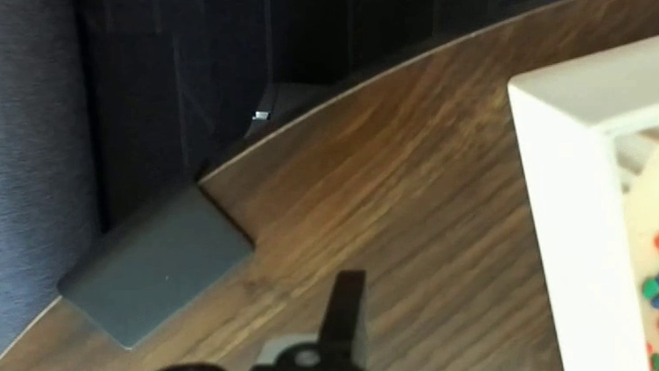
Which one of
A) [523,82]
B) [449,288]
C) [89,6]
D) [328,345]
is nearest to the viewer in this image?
[328,345]

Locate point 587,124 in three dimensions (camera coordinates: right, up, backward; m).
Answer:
(0.054, 0.013, -0.129)

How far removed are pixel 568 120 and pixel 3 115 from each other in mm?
868

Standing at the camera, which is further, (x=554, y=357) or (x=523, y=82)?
(x=554, y=357)

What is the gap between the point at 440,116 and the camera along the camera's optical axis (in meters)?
0.19

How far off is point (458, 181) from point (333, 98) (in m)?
0.05

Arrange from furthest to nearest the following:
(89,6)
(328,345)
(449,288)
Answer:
(89,6), (449,288), (328,345)

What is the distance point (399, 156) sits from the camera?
7.69 inches

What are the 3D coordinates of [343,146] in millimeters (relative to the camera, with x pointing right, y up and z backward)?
(4, 12, -194)

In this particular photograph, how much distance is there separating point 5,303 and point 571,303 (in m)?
0.88

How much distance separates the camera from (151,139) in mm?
1254

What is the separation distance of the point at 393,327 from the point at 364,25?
103.6 cm

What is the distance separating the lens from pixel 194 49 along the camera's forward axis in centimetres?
120.2

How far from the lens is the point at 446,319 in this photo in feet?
0.70

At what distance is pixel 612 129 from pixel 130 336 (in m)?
0.16

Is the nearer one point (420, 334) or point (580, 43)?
point (580, 43)

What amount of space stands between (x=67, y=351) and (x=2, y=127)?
74.3cm

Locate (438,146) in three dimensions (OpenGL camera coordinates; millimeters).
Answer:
(33, 12, -194)

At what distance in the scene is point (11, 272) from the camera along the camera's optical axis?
905 mm

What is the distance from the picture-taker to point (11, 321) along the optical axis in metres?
0.91

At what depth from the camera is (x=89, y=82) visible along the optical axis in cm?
121.5

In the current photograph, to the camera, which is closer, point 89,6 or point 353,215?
point 353,215

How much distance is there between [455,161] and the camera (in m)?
0.20
